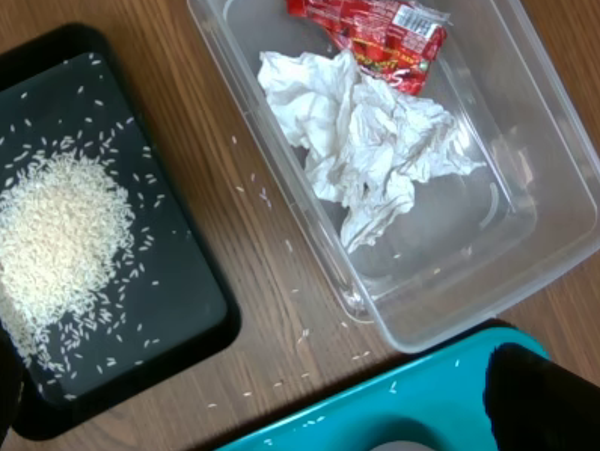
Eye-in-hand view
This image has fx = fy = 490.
From the camera's view, if the gripper moved a little leftward, would the space between it and the red shiny snack wrapper get larger or smaller?
[A] larger [B] smaller
[A] larger
Which way should the wrist camera pan, right or left, to push the teal tray near column 419, row 404 out of the image soonest?
[A] right [B] left
[B] left
